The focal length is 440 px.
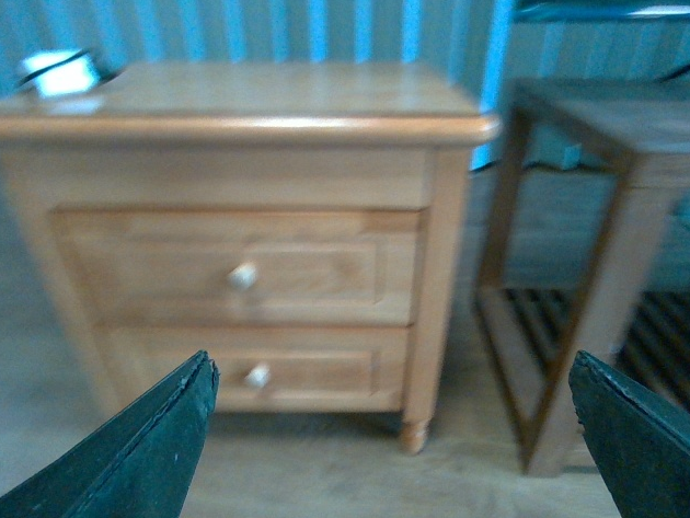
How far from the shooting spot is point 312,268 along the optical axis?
1.531ft

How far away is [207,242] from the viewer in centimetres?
45.2

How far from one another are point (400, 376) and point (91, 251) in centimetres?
38.9

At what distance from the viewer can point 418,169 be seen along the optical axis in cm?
40.7

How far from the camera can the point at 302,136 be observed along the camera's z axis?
386 mm

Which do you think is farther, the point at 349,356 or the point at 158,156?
the point at 349,356

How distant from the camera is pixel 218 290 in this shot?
485 mm

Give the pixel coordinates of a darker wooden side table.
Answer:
[586,227]

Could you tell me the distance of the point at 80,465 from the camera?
0.064m

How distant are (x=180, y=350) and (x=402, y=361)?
278mm

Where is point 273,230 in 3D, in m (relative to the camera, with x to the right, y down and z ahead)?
(-0.073, -0.029, 0.443)

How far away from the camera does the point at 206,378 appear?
9.4 centimetres

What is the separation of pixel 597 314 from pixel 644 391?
0.437 metres

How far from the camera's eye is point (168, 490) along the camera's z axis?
3.11 inches

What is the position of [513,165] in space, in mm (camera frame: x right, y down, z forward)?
(297, -165, 769)

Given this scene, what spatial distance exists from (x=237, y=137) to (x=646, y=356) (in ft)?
2.438

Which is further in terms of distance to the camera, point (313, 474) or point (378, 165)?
point (313, 474)

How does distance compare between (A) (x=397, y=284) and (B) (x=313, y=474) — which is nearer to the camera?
(A) (x=397, y=284)
